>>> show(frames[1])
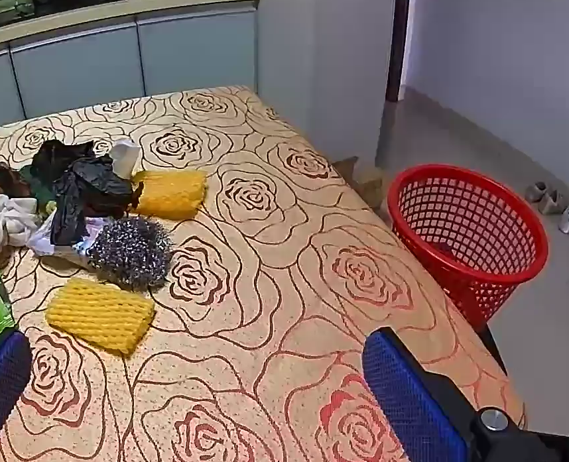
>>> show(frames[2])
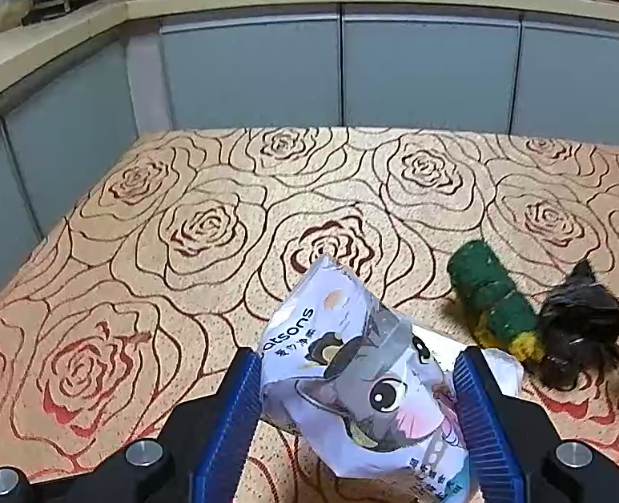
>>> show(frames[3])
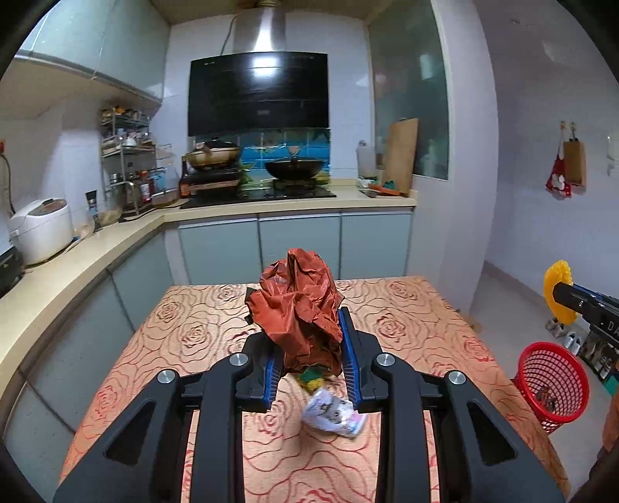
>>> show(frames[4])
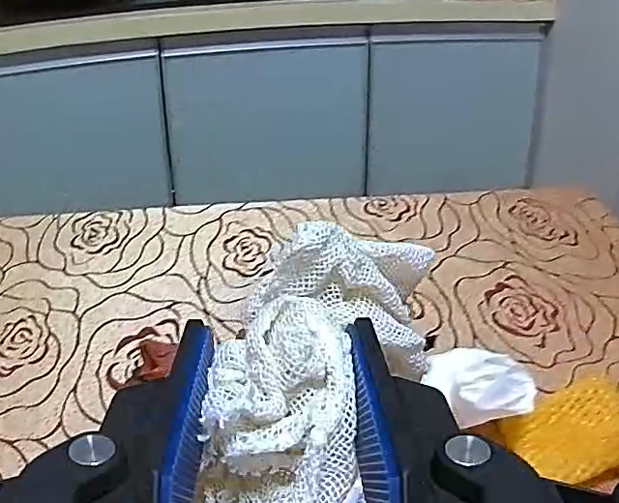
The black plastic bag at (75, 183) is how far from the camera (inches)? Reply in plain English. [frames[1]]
The black plastic bag at (75, 183) sits about 12.2 inches away.
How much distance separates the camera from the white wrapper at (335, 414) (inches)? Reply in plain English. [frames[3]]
Around 8.6 inches.
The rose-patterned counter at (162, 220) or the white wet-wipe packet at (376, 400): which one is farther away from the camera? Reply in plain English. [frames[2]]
The rose-patterned counter, by depth.
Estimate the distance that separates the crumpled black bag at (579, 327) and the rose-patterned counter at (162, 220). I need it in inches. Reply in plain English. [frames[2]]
Estimated: 11.9 inches.
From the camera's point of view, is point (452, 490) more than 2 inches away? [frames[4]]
yes
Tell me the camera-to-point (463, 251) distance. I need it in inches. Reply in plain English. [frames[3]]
The depth is 36.1 inches.
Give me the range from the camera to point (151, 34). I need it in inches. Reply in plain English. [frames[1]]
Depth: 40.1 inches.
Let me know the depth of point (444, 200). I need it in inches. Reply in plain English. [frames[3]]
The depth is 33.7 inches.
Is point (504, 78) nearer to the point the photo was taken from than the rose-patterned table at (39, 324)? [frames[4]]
no
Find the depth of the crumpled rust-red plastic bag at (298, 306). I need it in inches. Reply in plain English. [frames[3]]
It's roughly 3.6 inches from the lens.
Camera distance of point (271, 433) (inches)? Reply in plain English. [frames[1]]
9.1 inches or so.
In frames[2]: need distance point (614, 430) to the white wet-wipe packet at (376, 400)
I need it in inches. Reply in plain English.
6.5 inches or so.
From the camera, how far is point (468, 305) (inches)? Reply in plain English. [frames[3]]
I'd say 42.4 inches.
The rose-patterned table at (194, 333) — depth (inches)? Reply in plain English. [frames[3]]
Roughly 15.3 inches.
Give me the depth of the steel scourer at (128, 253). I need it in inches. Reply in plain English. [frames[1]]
Roughly 11.8 inches from the viewpoint.
